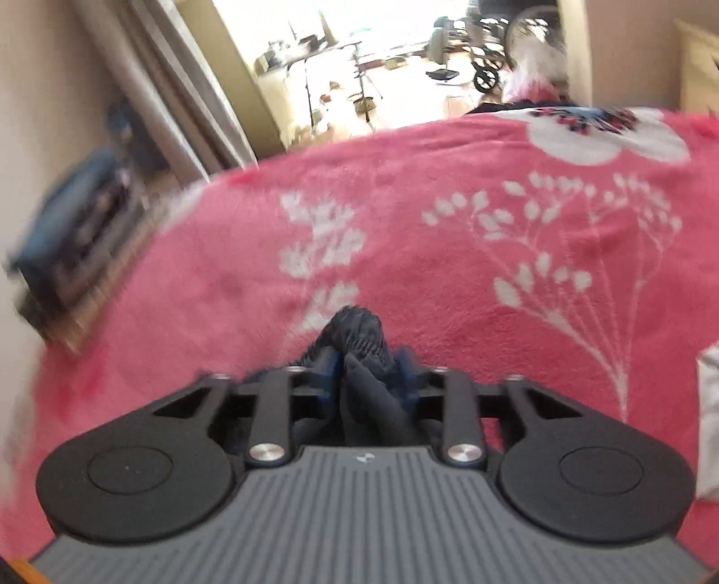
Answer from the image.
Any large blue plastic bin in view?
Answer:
nope
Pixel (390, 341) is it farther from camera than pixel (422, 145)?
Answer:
nope
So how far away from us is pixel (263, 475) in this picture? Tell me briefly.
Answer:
Its depth is about 0.051 meters.
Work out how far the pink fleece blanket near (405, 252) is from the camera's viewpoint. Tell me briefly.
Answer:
The depth is 0.243 meters.
